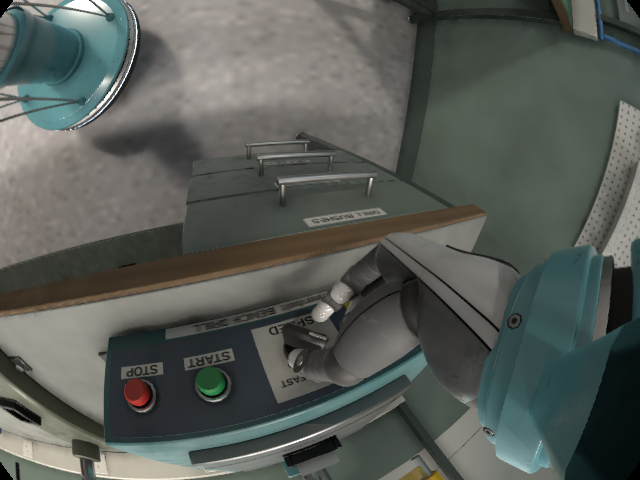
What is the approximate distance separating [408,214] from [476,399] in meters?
0.280

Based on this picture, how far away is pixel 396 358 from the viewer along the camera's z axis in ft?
0.269

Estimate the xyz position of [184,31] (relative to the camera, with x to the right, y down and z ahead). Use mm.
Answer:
(-500, -770, 515)

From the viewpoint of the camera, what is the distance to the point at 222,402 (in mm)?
132

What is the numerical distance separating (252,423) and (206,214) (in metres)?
0.247

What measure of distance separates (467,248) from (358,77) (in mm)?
957

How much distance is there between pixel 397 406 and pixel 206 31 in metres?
1.517

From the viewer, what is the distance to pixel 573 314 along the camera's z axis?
2.3 cm

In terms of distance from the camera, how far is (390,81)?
986mm

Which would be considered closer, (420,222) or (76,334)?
(76,334)

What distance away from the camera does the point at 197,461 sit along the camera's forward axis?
4.33 inches

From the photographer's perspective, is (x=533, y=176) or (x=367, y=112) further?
(x=367, y=112)

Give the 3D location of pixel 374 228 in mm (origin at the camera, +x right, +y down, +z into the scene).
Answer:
(62, -13, 260)

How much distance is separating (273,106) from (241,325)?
91.9 centimetres

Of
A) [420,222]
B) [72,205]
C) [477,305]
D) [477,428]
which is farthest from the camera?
[72,205]

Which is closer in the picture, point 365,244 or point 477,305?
point 477,305

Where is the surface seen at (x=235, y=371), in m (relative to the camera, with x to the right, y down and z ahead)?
(-0.066, 0.103, 0.156)

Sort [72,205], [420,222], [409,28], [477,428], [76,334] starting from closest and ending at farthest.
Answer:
[76,334] → [420,222] → [477,428] → [72,205] → [409,28]

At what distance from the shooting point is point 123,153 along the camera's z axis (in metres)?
0.657

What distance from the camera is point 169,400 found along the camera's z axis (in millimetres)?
122

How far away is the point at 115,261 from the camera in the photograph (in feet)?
2.309

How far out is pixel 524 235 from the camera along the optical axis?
2.276ft

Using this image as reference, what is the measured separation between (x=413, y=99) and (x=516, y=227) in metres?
0.842
